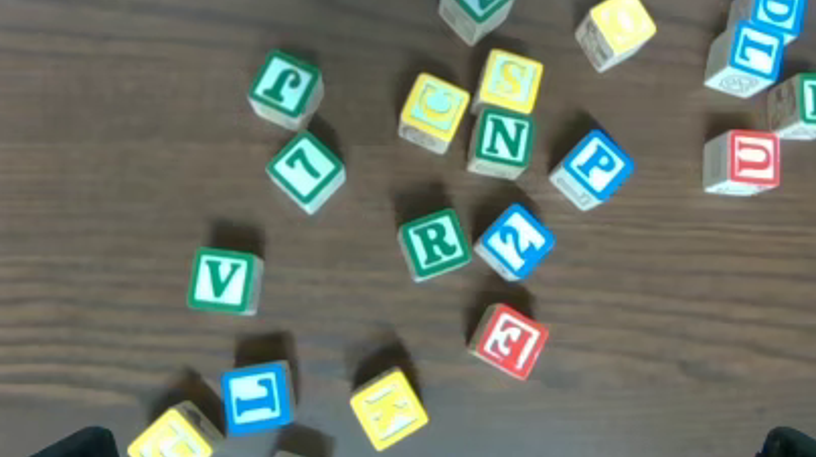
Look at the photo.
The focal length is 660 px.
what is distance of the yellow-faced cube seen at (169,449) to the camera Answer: 31.8 cm.
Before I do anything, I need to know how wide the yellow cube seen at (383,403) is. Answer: Somewhere near 3.0 cm.
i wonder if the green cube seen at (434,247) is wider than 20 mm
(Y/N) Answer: Y.
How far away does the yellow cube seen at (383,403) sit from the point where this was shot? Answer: Around 33.1 cm.
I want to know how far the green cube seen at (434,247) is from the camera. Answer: 34.3 cm from the camera.
